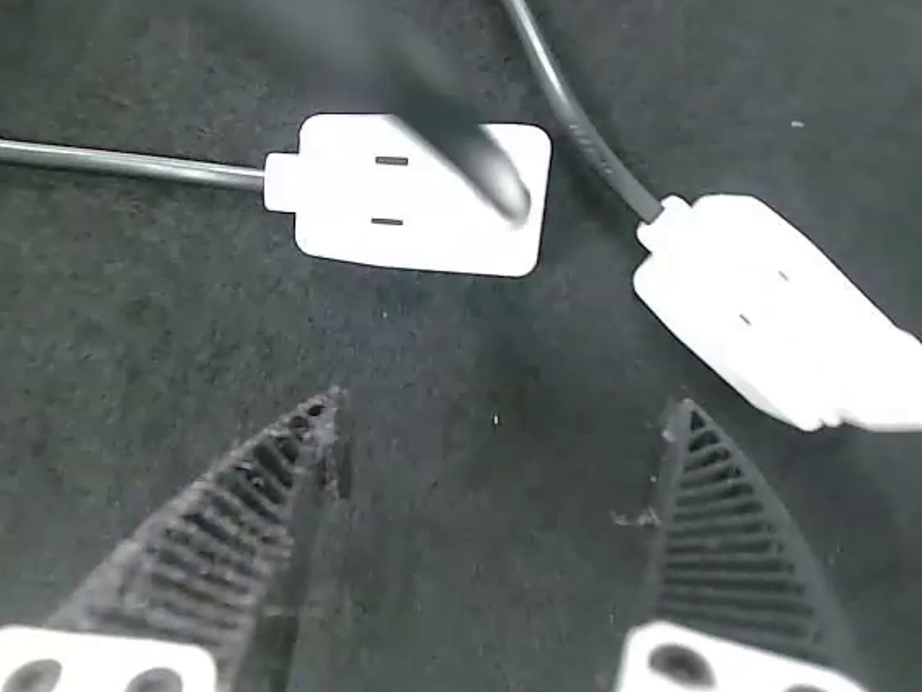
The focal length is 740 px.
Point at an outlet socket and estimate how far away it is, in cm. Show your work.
Position in the image: (413, 198)
Edges: (265, 183), (544, 202)
Size in pixels = √((544 - 265)² + (202 - 183)²) = 280 px
True size ≈ 5.9 cm
Distance = focal length × true size / size in pixels = 740 × 5.9 / 280 = 15.6 cm
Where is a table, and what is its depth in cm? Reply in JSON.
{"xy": [56, 348], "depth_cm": 16.6}
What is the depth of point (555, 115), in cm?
16.1
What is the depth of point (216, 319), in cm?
16.6
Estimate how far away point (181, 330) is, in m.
0.167
